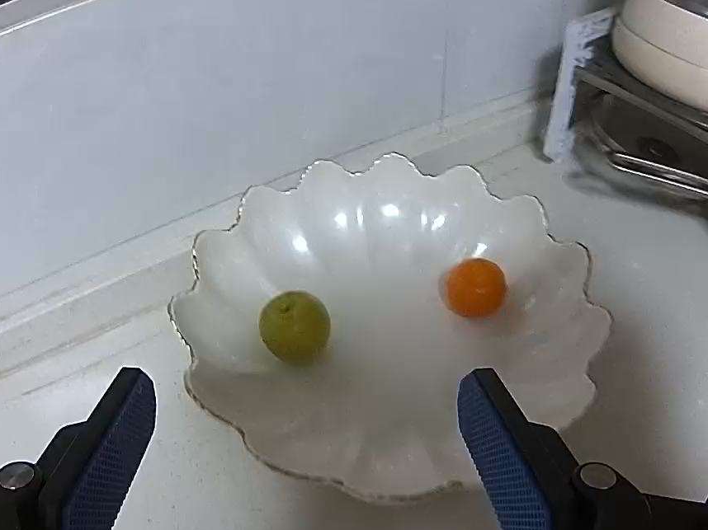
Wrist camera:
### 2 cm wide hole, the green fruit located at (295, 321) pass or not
no

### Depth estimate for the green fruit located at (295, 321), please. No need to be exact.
33 cm

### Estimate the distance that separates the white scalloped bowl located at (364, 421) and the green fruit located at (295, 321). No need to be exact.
8 cm

